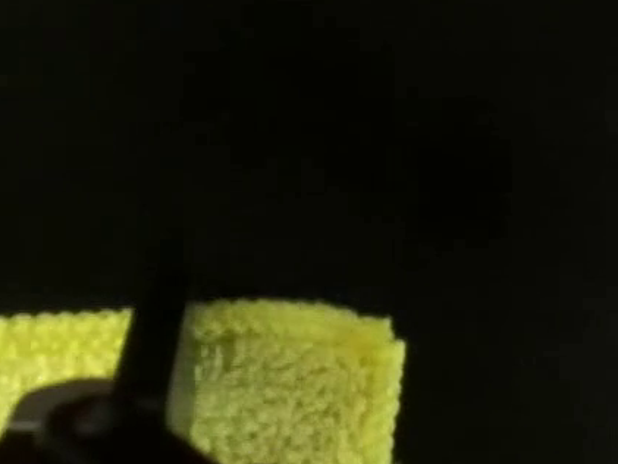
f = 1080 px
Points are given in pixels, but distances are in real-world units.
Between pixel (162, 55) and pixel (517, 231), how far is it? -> 6.3 centimeters
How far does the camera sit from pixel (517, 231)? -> 17.2 centimeters
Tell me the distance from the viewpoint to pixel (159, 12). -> 14.9 centimeters
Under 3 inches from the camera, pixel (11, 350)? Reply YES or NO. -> NO
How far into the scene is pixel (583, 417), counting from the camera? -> 18.6 centimeters
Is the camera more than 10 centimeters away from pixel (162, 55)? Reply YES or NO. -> YES
